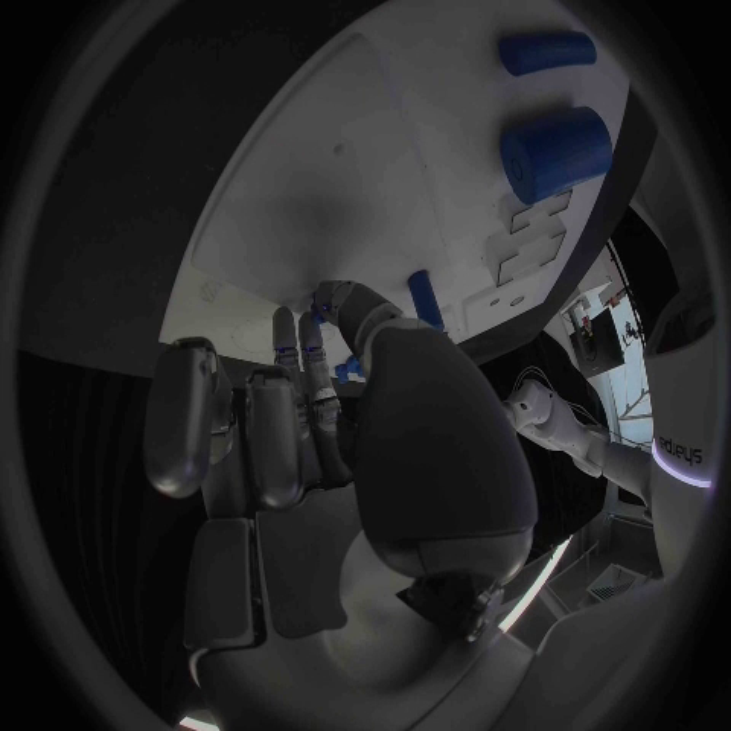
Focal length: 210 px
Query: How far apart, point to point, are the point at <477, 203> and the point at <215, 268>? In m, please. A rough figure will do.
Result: 0.16
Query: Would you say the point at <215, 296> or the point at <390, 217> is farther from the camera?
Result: point at <215, 296>
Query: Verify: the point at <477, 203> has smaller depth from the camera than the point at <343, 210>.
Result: nope
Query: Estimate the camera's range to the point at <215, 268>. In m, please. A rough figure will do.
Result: 0.08
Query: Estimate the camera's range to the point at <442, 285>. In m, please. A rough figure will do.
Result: 0.16
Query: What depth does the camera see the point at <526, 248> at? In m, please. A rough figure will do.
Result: 0.12
